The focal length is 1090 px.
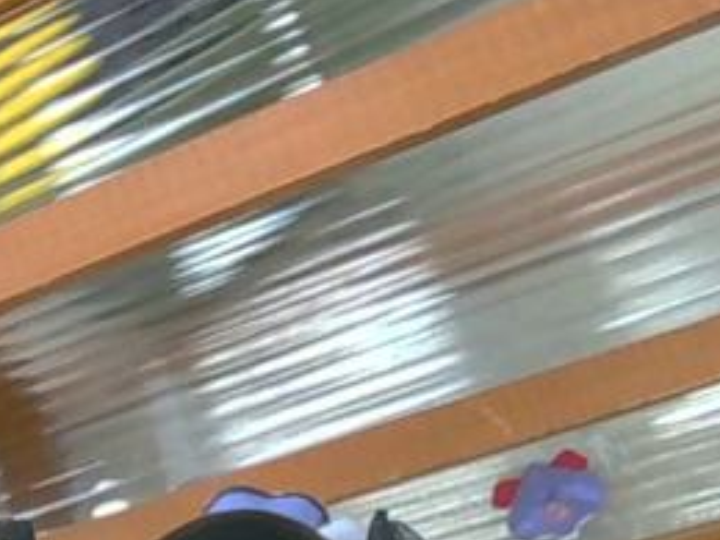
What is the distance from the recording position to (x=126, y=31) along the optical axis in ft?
0.956

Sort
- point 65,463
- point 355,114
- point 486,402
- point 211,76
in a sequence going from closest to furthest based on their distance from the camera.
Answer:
point 355,114, point 211,76, point 486,402, point 65,463

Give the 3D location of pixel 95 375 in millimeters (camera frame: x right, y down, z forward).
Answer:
(-102, 40, 412)

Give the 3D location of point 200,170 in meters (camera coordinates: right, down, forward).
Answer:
(-0.038, -0.024, 0.262)

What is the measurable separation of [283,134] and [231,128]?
0.014m

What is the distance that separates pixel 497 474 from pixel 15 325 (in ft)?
0.751

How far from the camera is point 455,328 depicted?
381 millimetres

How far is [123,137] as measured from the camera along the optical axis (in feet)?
0.925

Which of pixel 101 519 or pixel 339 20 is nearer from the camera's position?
pixel 339 20

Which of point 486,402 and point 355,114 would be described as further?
point 486,402

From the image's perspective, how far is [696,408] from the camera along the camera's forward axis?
0.497m

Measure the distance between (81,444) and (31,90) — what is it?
0.524 ft

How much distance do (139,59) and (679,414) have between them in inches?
12.28

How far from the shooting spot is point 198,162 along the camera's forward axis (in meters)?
0.263

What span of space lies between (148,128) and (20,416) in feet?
0.596

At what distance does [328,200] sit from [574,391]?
0.118 meters

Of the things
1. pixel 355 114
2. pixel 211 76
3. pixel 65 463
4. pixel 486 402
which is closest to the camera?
pixel 355 114

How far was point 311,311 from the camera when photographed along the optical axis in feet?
1.303

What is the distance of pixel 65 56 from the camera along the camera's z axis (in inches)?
11.58

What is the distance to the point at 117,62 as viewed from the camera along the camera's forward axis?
0.950ft

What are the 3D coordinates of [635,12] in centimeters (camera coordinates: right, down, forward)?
(5.7, -5.4, 24.7)

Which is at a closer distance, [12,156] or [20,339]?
[12,156]

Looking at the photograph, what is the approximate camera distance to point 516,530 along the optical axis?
1.490 ft
